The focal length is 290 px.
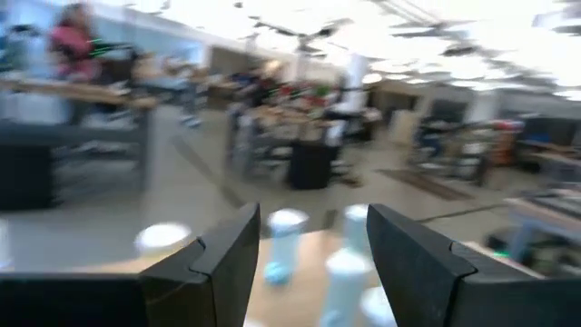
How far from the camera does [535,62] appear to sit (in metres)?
4.60

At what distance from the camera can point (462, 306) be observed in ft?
0.19

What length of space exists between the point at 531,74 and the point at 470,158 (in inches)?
62.39

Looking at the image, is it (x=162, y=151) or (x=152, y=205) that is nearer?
(x=152, y=205)

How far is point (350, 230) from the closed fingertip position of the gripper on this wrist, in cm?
21.0

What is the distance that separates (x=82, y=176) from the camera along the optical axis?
9.431 ft

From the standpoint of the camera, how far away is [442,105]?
17.311 ft

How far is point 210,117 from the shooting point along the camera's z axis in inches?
213.54

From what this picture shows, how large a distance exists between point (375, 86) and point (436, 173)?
196.2cm

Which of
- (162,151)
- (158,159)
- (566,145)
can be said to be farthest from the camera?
(566,145)

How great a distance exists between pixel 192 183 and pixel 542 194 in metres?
2.94

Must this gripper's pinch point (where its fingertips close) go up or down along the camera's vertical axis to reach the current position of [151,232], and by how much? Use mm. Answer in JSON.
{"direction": "down", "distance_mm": 25}

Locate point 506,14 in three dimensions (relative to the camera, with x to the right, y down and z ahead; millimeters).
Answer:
(3140, -2217, 4271)

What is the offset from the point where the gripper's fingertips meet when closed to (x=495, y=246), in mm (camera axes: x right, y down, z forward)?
(1237, 477, 1680)

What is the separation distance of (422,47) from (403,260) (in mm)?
5843

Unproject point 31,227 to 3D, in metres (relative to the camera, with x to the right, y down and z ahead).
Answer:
(-1.745, 0.412, 1.945)

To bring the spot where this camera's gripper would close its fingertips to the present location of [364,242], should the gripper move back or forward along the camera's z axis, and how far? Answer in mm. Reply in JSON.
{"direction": "forward", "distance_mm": 205}

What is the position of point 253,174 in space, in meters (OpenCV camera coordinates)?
(-0.508, 0.117, 3.883)

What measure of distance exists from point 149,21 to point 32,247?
4.16 m

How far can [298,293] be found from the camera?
0.847 feet

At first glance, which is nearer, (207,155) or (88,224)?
(88,224)

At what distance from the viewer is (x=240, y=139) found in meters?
3.85

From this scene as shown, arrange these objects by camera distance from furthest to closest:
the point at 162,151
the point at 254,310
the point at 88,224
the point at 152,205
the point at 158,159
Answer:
the point at 162,151 > the point at 158,159 > the point at 152,205 > the point at 88,224 > the point at 254,310

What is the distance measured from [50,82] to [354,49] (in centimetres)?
427.8

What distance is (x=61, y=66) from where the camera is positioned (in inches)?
110.83

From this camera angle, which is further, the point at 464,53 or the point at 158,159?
the point at 464,53

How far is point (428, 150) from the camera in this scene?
17.915ft
